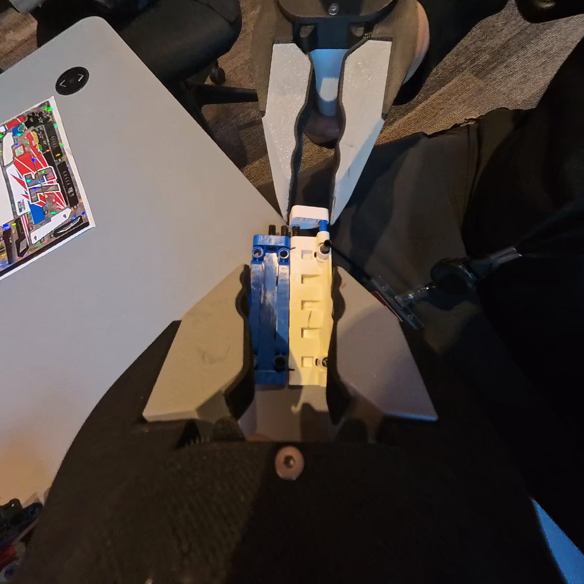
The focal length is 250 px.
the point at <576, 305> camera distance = 153 millimetres
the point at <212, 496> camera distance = 45 millimetres
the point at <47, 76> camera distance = 240 millimetres
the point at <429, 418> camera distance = 62 millimetres
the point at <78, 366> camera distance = 161 millimetres
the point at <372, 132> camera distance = 141 millimetres
